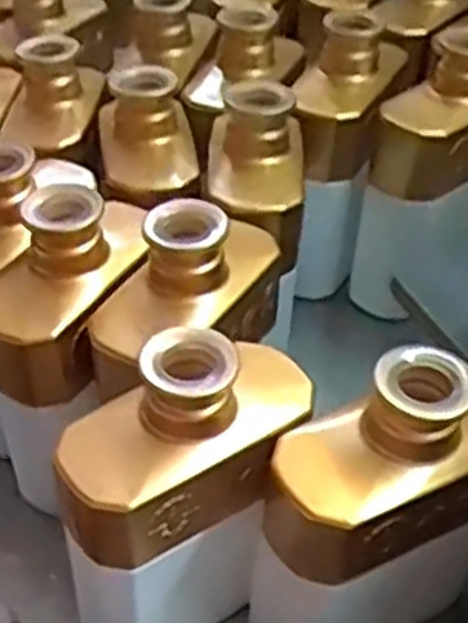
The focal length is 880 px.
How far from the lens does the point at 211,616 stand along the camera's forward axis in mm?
422

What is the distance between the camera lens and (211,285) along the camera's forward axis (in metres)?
0.41

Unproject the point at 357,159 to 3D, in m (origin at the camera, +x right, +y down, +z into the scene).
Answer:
(0.075, -0.090, 0.579)

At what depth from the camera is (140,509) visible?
1.085 feet

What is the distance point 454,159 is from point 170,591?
313 millimetres

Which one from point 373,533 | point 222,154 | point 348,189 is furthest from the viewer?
point 348,189

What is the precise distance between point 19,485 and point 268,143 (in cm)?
22.8

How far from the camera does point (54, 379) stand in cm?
41.7

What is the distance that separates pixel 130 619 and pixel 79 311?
14.3 cm

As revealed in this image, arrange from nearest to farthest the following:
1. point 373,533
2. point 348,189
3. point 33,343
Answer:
point 373,533
point 33,343
point 348,189

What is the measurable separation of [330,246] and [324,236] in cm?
1.1

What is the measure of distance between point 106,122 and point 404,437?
279 millimetres

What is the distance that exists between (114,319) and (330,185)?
215mm

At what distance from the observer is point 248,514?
1.234ft

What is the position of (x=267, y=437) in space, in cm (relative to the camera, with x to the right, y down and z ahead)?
(1.3, 5.1, 35.5)

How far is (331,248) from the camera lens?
617mm

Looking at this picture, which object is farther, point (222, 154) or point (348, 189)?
point (348, 189)

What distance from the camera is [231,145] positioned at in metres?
0.50

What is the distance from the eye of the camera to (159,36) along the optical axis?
0.58 m

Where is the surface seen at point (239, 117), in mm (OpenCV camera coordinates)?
(2, -99, 496)

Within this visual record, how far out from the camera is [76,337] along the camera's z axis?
0.41m

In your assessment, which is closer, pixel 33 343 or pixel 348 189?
pixel 33 343
